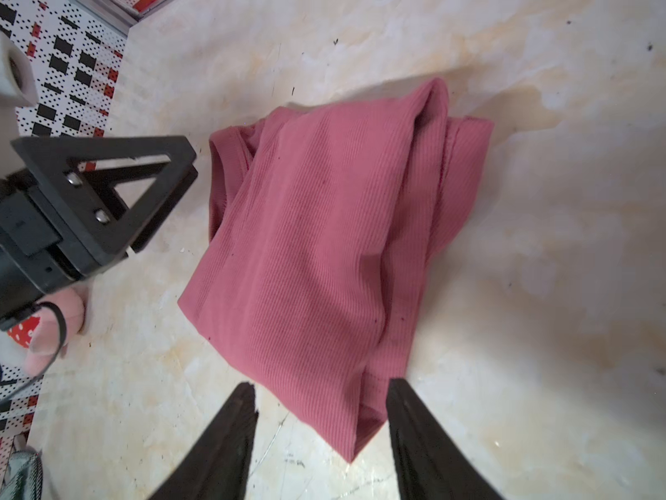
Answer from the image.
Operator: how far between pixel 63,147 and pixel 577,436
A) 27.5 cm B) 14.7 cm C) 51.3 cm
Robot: A) 27.5 cm
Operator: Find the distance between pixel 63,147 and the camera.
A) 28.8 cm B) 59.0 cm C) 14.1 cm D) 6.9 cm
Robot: C) 14.1 cm
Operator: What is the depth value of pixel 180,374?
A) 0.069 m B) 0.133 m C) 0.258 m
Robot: C) 0.258 m
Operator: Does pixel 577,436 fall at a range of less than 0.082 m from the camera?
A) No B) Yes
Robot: A) No
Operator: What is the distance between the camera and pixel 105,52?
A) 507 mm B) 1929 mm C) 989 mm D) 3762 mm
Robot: A) 507 mm
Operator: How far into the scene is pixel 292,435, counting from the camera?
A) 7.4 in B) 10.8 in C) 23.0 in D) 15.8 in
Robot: A) 7.4 in
